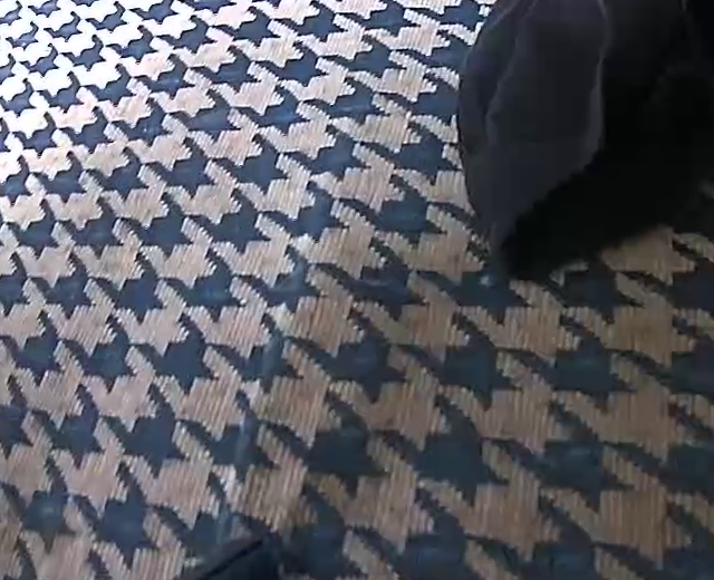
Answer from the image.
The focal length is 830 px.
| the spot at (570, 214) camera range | 17.8 centimetres |
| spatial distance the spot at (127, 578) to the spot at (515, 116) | 13.4 centimetres |
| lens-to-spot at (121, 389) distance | 19.9 centimetres |
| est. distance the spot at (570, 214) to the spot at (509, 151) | 2.1 centimetres |
